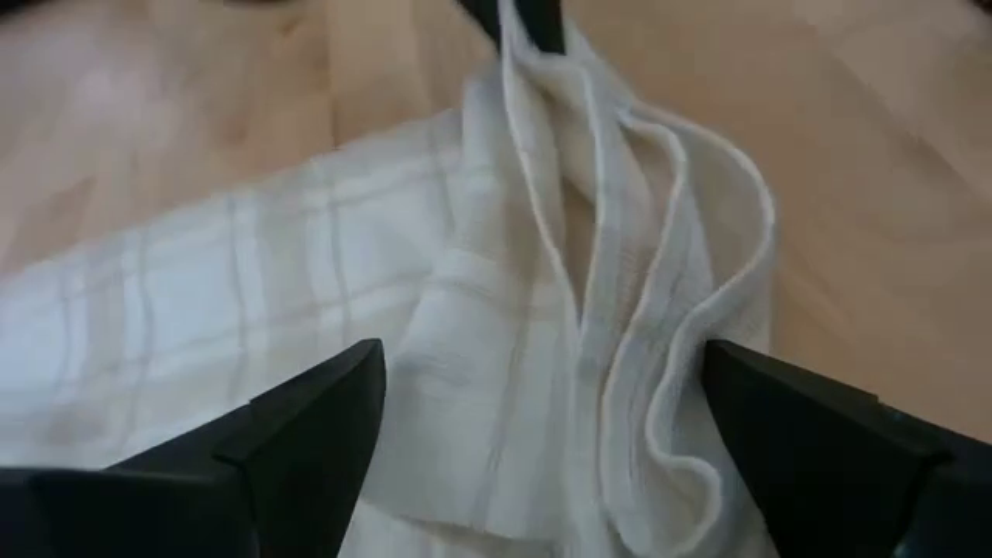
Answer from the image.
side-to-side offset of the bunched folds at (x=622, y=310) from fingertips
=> 20mm to the right
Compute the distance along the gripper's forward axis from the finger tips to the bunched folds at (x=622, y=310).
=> 17mm
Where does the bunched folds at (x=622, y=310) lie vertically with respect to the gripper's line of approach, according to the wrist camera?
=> 7mm up
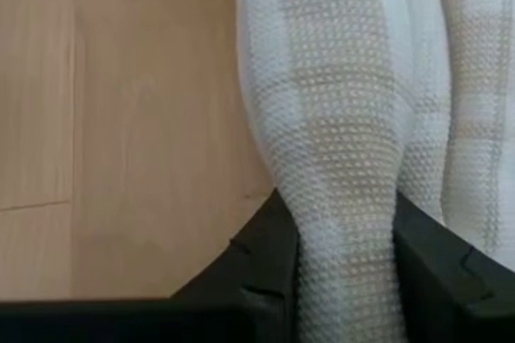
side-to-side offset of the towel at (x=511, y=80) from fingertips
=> 42mm to the right
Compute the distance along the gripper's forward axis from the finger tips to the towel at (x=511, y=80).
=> 15mm
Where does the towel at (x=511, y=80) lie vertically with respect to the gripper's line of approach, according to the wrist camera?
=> 26mm up
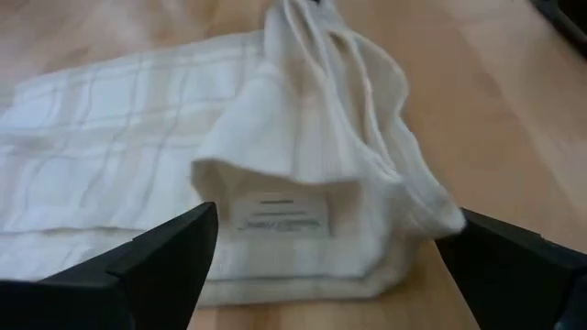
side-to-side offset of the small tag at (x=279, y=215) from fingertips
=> 17mm to the left
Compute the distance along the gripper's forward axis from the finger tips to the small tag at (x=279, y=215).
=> 16mm
